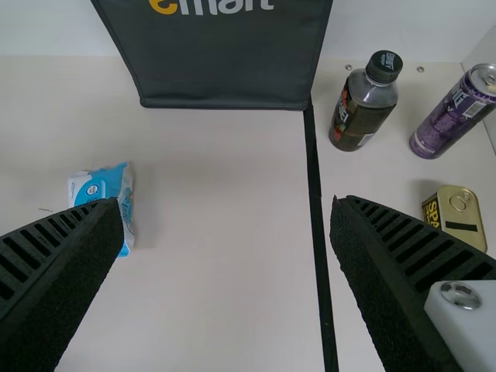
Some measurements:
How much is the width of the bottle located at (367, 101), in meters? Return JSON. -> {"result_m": 0.072}
